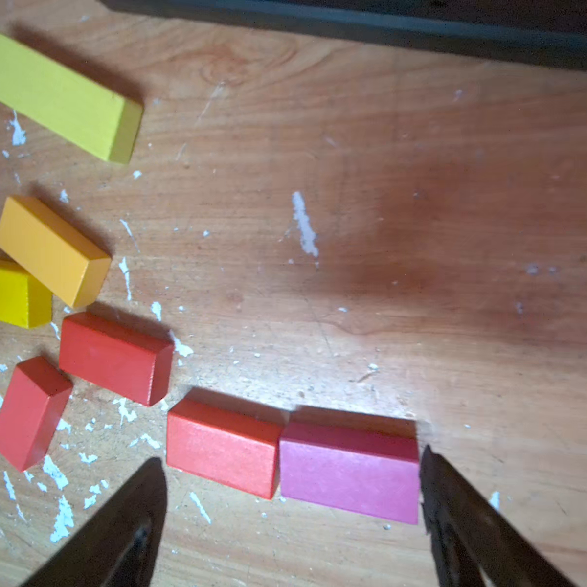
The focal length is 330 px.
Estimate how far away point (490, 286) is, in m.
0.13
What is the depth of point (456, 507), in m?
0.08
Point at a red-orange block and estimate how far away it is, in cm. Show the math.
Location: (37, 392)
Endpoints: (9, 461), (49, 364)
Apparent span = sqrt((49 - 9)^2 + (461 - 364)^2) = 105 px
Actual span ≈ 6.5 cm
Distance from the camera = focal length * actual span / apparent span = 330 * 6.5 / 105 = 20.4 cm
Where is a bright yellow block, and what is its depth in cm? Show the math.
Location: (90, 115)
Endpoints: (42, 125), (70, 69)
Apparent span = sqrt((70 - 42)^2 + (125 - 69)^2) = 63 px
Actual span ≈ 2.9 cm
Distance from the camera = focal length * actual span / apparent span = 330 * 2.9 / 63 = 15.2 cm
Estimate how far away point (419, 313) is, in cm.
14.0
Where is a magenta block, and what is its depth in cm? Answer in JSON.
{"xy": [348, 469], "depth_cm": 14.2}
